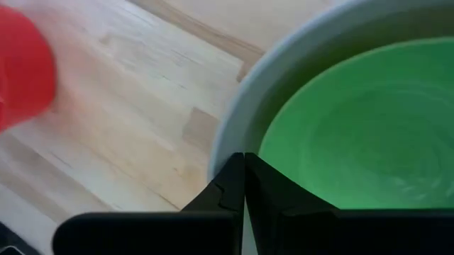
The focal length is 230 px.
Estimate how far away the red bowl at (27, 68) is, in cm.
18.8
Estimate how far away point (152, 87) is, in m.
0.171
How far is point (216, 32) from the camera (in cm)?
14.6
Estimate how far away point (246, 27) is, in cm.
14.0
